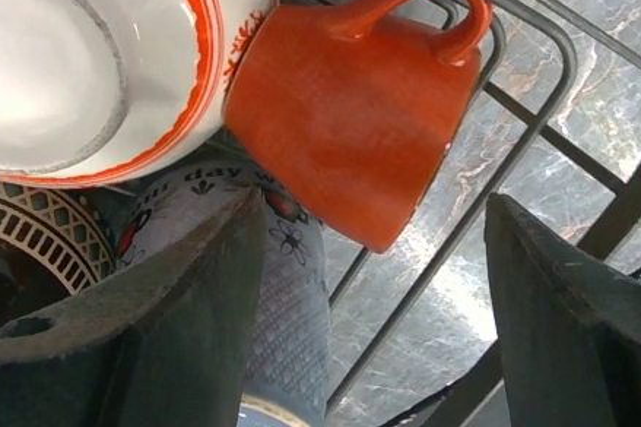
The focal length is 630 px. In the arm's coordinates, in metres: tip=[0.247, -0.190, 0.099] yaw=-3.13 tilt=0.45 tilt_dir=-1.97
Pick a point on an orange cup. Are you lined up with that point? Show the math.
Orange cup: at (354, 79)
Spot straight below the gripper: (370, 187)
Error right in the image ≈ -0.001 m
Error up in the image ≈ 0.024 m
Image right, in the arm's axes = (cos(yaw), sin(yaw)) = (cos(-3.13), sin(-3.13)) = (-1.000, -0.012)
Image up, in the arm's axes = (-sin(yaw), cos(yaw)) = (0.012, -1.000)
Move = error right · image right + error up · image up = -0.001 · (-1.000, -0.012) + 0.024 · (0.012, -1.000) = (0.001, -0.024) m
New position = tip + move = (0.247, -0.190) + (0.001, -0.024) = (0.248, -0.214) m
Length of the move = √(0.001² + (-0.024)²) = 0.024 m
Lined up (within 0.02 m)? 0.024 ≥ 0.02, so no
